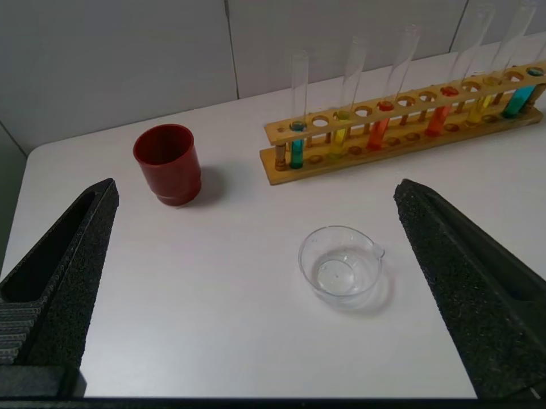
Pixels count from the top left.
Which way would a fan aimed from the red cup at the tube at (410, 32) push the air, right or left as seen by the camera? right
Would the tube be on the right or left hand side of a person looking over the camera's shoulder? right
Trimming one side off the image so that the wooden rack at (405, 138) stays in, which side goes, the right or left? left
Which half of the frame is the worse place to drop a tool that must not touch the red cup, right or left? left
